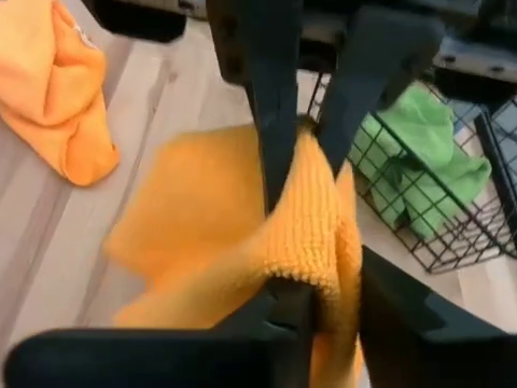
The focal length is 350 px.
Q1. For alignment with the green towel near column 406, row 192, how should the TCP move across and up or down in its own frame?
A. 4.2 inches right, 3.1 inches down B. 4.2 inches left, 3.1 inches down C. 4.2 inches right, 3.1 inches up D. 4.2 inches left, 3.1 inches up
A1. A. 4.2 inches right, 3.1 inches down

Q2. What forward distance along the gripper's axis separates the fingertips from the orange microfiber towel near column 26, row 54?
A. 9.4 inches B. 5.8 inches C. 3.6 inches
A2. A. 9.4 inches

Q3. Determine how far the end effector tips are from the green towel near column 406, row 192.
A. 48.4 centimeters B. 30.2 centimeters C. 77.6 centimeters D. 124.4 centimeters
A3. B. 30.2 centimeters

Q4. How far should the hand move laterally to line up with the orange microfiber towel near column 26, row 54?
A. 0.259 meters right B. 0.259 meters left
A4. B. 0.259 meters left

